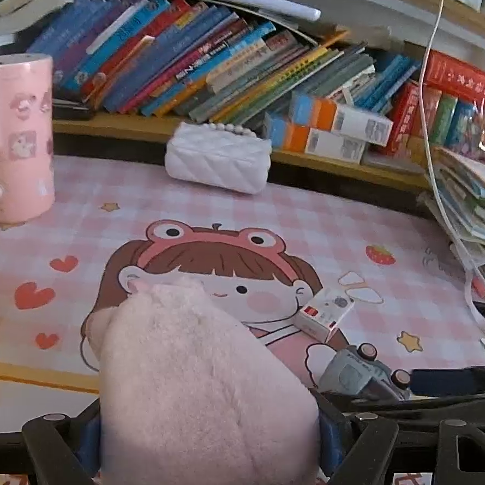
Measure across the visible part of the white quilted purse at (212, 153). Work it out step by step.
Physical size ≈ 12.2 cm
Edges: (166, 144), (270, 165)
Size in the image = √((270 − 166)² + (165 − 144)²) = 106 px
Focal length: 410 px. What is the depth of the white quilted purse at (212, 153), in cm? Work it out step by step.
Depth = focal length × physical size / size in the image = 410 × 12.2 / 106 = 47.2 cm
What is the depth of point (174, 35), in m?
0.484
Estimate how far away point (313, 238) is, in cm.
43.6
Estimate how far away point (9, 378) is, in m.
0.238
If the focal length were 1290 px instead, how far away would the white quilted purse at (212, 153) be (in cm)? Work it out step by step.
Depth = focal length × physical size / size in the image = 1290 × 12.2 / 106 = 148.5 cm
